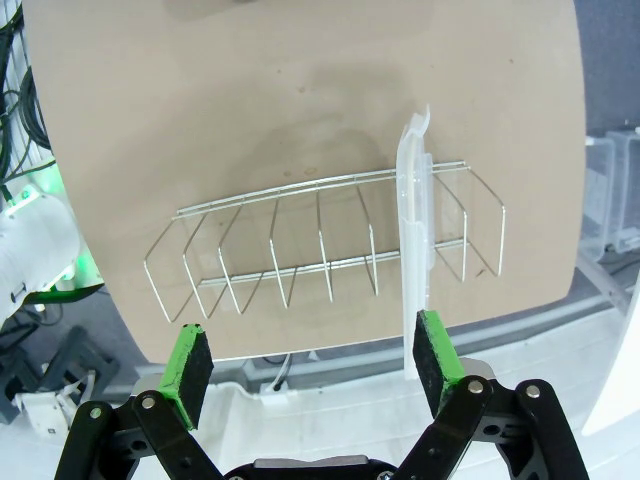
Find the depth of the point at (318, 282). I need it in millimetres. 403mm.
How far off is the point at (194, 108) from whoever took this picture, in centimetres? 32cm.
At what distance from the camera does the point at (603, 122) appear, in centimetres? 111cm.
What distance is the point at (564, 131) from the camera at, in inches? 13in.
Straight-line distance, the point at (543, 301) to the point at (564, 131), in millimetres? 223mm.
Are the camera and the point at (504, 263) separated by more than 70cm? No.
